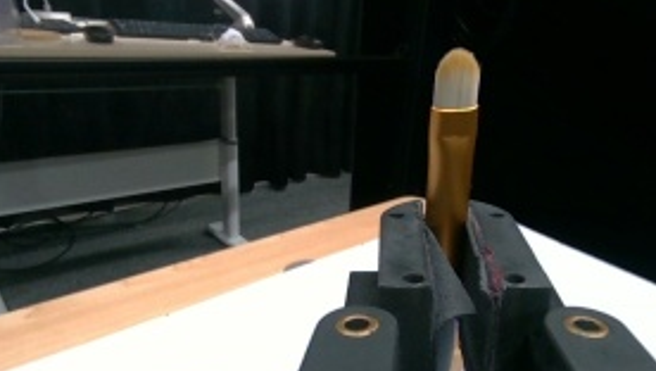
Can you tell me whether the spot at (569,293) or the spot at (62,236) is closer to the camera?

The spot at (569,293)

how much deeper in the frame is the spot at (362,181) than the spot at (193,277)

1.14 meters

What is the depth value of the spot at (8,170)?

1.50 meters

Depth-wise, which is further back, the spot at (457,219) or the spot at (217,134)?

The spot at (217,134)

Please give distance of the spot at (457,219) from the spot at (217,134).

1.78 meters

